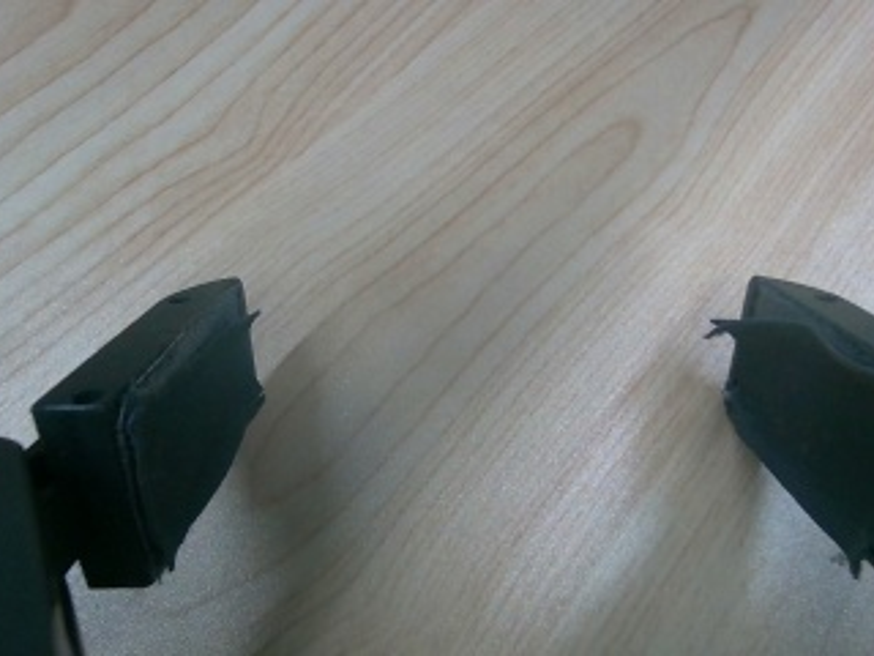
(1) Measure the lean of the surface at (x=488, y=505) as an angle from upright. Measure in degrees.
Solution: ~90°
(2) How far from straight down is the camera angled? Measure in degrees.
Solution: ~23°
